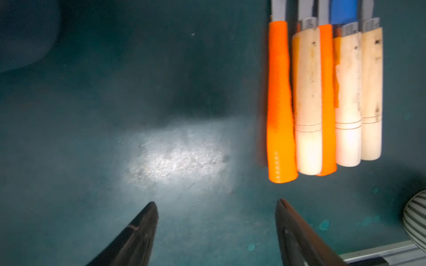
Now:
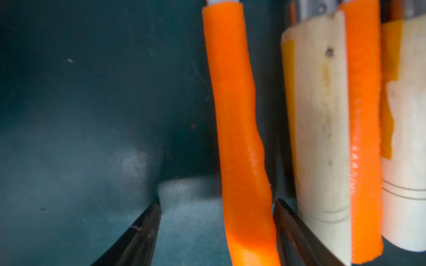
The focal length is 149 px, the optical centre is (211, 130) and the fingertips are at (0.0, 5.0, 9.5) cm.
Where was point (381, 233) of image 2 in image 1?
[335, 158]
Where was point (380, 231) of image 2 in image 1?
[335, 157]
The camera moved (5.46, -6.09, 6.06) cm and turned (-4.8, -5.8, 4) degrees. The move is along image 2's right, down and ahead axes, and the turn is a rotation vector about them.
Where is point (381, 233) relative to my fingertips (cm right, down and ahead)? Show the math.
In image 1: (335, 158)
Lens distortion: small
Corrected for the turn = (335, 158) rotated by (4.8, 5.8, -4) degrees = (363, 137)
Disparity in y = 137 - 233 = -96 px
Pixels from centre = 137 - 130 = 7 px
Depth = (focal length · move down - pixels from centre · move ahead) / disparity = (149 · (-6.09) - 7 · 6.06) / (-96) = (-907.41 - 42.42) / (-96) = -949.83 / (-96) = 9.9 cm
Right of the camera ≈ 11.3 cm
Down from the camera ≈ 6.4 cm
Offset = (right, down, depth) - fingertips = (11.3, 6.4, 9.9) - (0.0, 5.0, 9.5) = (11.3, 1.4, 0.4) cm
Would the fingertips close on that exact spot? no
